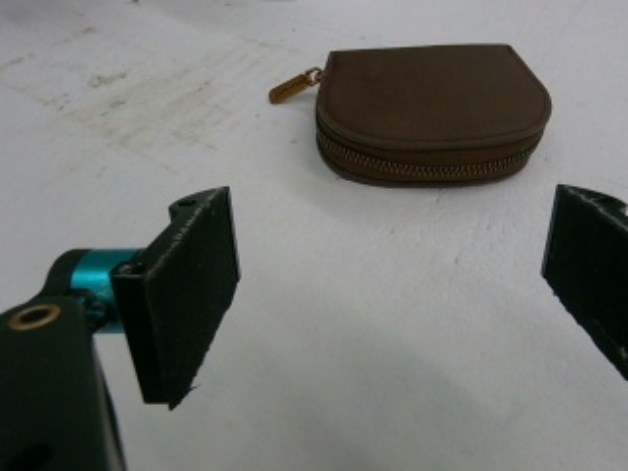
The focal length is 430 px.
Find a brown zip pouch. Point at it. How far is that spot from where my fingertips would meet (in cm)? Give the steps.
Where the fingertips would meet: pixel (390, 260), depth: about 11.2 cm
Brown zip pouch: pixel (434, 112), depth: about 18.6 cm
Forward = object depth - fingertip depth = 18.6 - 11.2 = 7.4 cm
Right of the fingertips: about 2.5 cm
Down from the fingertips: about -6.0 cm
Distance = sqrt(forward^2 + right^2 + down^2) = sqrt(7.4^2 + 2.5^2 + (-6.0)^2) = 9.8 cm
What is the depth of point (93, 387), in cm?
5.2
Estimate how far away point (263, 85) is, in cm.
25.2
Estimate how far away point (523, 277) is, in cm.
16.4
